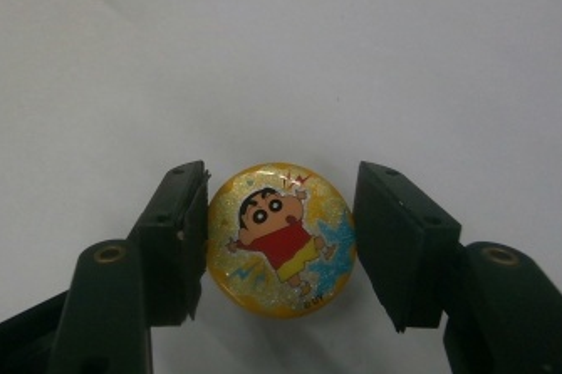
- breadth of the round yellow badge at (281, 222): 0.036 m
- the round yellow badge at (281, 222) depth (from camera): 0.089 m
